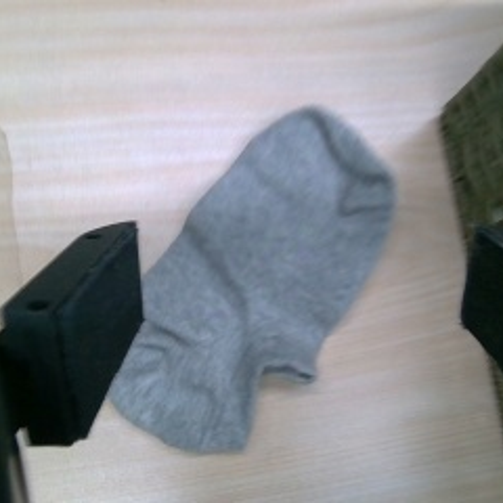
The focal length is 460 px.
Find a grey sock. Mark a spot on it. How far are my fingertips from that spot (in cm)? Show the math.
Where the fingertips would meet: at (313, 259), depth ≈ 11.2 cm
Grey sock: at (254, 279), depth ≈ 19.8 cm
Ahead = object depth - fingertip depth = 19.8 - 11.2 = 8.6 cm
Right of the fingertips ≈ -1.8 cm
Down from the fingertips ≈ 1.0 cm
Total distance = √(ahead² + right² + down²) = √(8.6² + (-1.8)² + 1.0²) = 8.8 cm
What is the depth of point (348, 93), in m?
0.220
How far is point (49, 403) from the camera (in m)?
0.073
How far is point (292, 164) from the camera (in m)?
0.205
